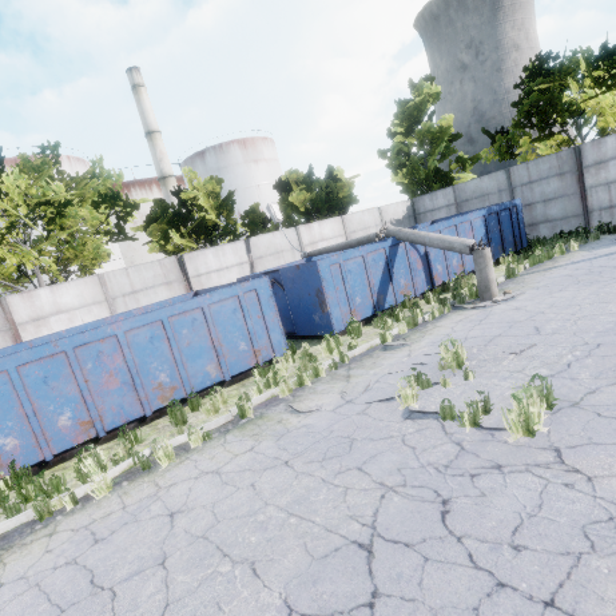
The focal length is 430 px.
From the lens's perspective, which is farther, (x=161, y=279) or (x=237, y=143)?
(x=237, y=143)

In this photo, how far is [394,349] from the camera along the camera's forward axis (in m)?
9.79

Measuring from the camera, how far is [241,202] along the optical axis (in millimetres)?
54244

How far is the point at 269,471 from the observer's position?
558cm

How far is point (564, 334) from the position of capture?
8.00 m

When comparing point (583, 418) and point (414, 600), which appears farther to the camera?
point (583, 418)

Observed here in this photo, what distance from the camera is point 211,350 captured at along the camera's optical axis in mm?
9796

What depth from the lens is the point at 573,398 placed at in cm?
557

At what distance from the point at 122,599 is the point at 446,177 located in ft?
88.2

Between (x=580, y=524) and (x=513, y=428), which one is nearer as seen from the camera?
(x=580, y=524)

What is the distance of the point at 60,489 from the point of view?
6.35 metres

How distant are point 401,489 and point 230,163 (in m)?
53.9

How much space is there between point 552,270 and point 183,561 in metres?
13.8

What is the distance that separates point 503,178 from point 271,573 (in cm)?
2225

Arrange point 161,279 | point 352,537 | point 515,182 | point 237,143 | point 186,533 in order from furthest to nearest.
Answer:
point 237,143 → point 515,182 → point 161,279 → point 186,533 → point 352,537

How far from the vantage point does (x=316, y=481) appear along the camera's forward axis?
199 inches

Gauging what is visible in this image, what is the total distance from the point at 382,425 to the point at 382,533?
2.31 metres

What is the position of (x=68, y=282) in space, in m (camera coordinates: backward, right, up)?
(-14.20, -8.14, 0.83)

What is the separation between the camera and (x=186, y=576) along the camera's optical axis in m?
3.89

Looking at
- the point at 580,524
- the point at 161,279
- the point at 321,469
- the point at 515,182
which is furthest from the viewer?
the point at 515,182

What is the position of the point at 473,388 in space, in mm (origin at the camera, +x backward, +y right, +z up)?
(-6555, 2496, -1241)

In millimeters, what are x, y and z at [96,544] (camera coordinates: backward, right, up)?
(-4787, -2553, -2858)

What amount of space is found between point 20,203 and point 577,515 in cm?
1815
